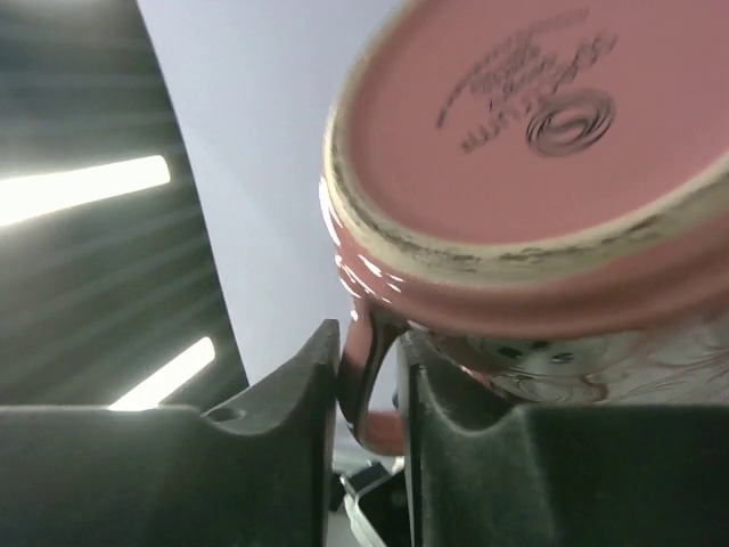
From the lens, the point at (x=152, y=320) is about 1.95 meters away.
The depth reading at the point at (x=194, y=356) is 2.10 meters.
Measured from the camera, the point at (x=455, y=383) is 0.09 meters away.
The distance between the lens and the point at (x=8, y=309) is 1.39 meters.
